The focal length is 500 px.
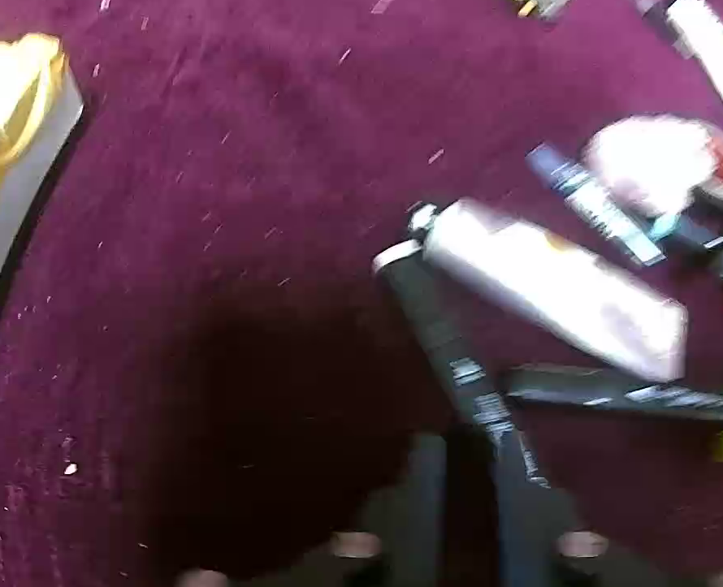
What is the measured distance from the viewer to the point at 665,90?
0.24 meters

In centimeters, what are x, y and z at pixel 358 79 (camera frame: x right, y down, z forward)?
(-0.4, -9.4, 20.8)

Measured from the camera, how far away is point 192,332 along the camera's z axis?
15.3 centimetres

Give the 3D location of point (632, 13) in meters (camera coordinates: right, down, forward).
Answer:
(0.182, -0.208, 0.279)

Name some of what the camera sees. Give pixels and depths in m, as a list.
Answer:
- cream tube (542, 278): 0.155 m
- thin black marker (436, 334): 0.147 m

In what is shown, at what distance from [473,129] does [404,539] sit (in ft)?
0.56

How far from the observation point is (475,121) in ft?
0.67

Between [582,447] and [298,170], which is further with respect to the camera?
[298,170]

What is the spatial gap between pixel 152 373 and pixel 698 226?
0.709 feet

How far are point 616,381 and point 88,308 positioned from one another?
17.7 cm

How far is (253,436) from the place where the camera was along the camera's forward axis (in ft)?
0.46

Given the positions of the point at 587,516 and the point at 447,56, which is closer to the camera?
the point at 587,516

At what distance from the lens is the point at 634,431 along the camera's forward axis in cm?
14.9

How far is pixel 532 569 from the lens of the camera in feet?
0.23

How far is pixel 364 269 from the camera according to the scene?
0.17 m

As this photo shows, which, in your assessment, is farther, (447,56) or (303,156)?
(447,56)

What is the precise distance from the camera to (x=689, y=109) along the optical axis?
0.24 meters

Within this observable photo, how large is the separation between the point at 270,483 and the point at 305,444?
0.02m
